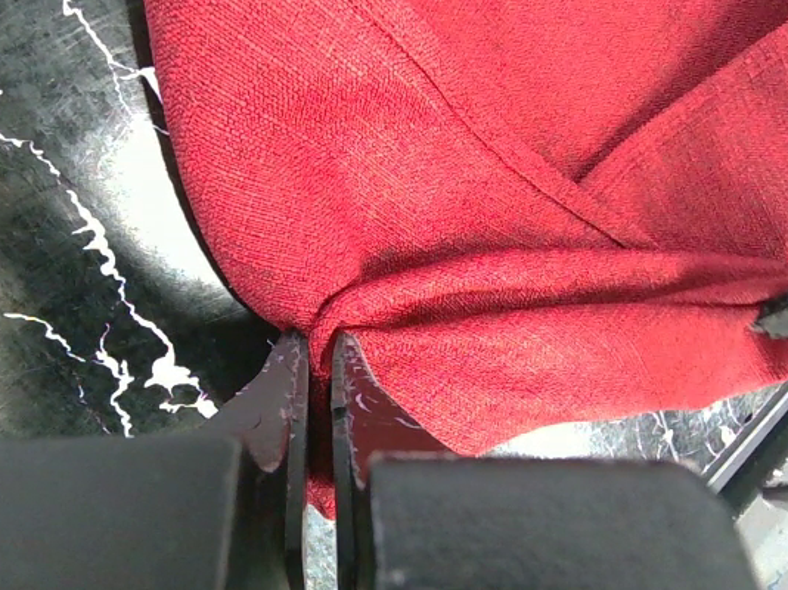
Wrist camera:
Left or right: which way must the jaws travel to line up with the napkin near <480, 136>? Reply in plain English.
Hmm, right.
